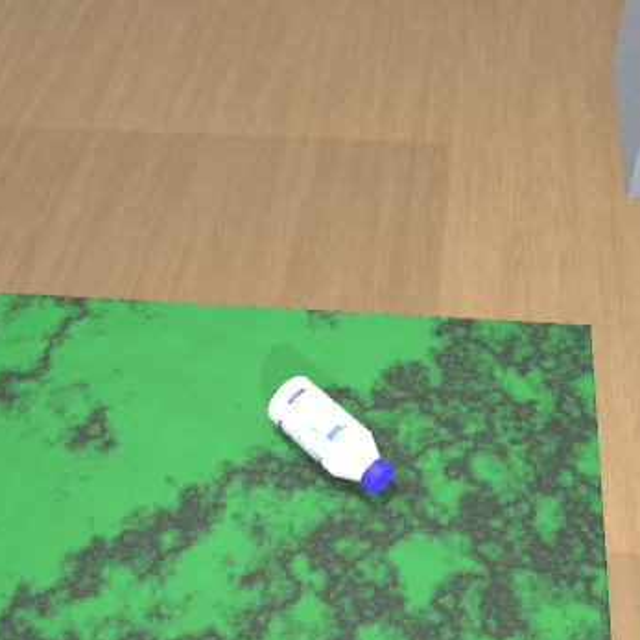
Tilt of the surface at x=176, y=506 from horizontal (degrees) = 0
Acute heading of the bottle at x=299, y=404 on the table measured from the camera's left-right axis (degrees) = 47
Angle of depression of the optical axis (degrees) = 51
